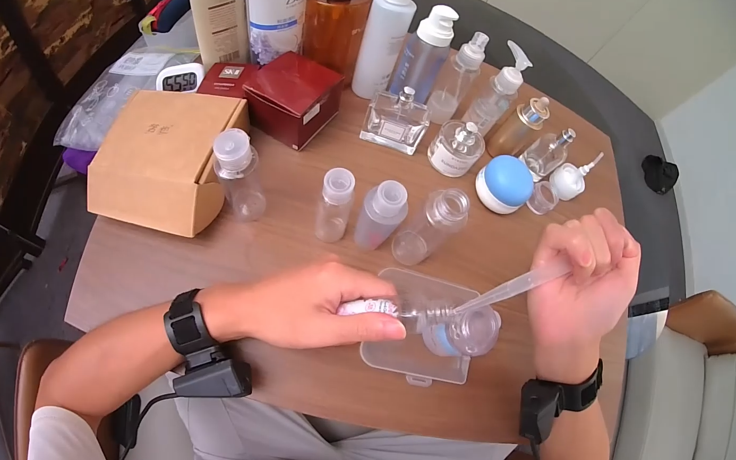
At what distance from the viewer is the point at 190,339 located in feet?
0.707

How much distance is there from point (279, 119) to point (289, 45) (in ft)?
0.339

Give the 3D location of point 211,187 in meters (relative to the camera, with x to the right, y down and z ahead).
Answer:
(-0.143, -0.043, 0.277)

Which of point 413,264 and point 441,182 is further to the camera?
point 441,182

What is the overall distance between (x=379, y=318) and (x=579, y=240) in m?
0.150

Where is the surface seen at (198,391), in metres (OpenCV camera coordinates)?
(-0.143, 0.128, 0.220)

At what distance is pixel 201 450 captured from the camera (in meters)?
0.385

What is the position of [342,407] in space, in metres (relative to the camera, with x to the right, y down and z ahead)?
(-0.025, 0.166, 0.276)

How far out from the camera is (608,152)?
0.496 meters

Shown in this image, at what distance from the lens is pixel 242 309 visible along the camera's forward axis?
232mm

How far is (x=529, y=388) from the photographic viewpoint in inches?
8.96

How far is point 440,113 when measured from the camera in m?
0.399

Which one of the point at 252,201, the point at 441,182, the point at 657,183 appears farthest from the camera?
the point at 657,183

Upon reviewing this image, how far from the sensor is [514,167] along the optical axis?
0.354 m

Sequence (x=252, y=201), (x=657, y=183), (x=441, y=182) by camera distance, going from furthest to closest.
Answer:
(x=657, y=183)
(x=441, y=182)
(x=252, y=201)

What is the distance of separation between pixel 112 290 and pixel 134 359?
4.03 inches

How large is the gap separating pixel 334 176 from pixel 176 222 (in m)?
0.157

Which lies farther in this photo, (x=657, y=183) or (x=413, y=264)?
(x=657, y=183)

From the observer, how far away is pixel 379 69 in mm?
361

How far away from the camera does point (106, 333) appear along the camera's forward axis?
0.212 metres

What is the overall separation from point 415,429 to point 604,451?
21.9cm

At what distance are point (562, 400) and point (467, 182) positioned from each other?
0.269 metres

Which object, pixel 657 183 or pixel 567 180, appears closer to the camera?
pixel 567 180
